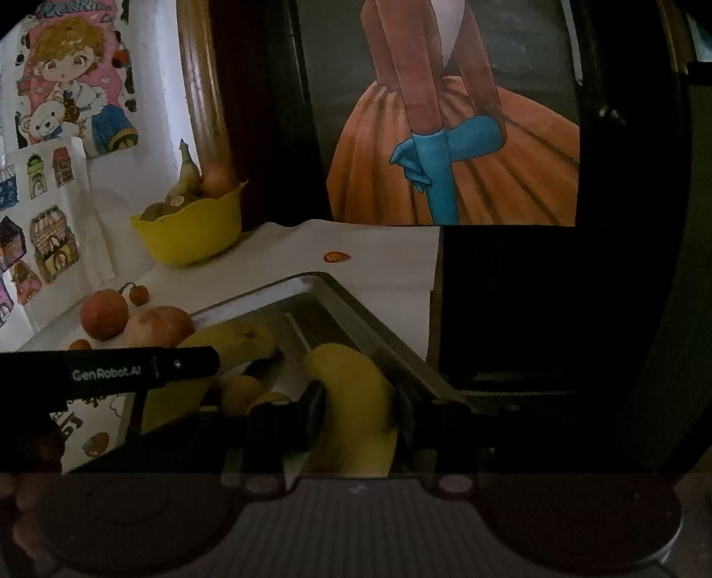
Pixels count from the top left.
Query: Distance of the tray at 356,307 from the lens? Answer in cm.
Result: 26.0
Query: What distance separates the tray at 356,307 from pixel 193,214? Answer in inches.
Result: 11.9
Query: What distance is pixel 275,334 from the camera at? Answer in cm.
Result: 27.6
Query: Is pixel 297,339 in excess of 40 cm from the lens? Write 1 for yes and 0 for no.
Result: 0
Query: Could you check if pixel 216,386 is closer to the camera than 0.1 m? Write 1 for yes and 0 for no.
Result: 0
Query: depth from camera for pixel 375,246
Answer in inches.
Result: 17.0
